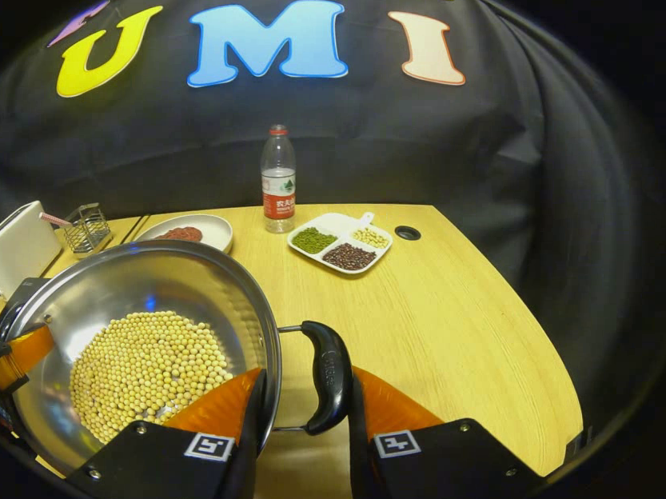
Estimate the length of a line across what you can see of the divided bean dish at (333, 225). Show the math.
Actual span ≈ 18.6 cm
Edges: (288, 243), (391, 243)
Apparent span = 391 - 288 = 103 px
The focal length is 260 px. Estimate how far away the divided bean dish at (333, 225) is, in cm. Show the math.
Distance from the camera = focal length × actual span / apparent span = 260 × 18.6 / 103 = 47.0 cm
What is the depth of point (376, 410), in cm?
8.3
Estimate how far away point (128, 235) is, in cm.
49.6
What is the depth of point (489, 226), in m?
0.604
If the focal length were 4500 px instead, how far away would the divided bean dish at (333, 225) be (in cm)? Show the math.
Distance from the camera = focal length × actual span / apparent span = 4500 × 18.6 / 103 = 812.6 cm
